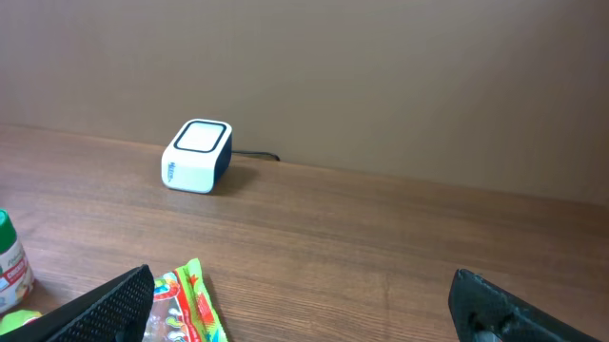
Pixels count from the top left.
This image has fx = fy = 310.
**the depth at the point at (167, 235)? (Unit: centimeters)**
40.2 cm

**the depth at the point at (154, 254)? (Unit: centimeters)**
36.9 cm

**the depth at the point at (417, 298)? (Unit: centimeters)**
34.0 cm

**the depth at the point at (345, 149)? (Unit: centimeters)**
61.0 cm

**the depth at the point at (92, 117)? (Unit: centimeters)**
66.8 cm

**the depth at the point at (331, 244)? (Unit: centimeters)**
41.4 cm

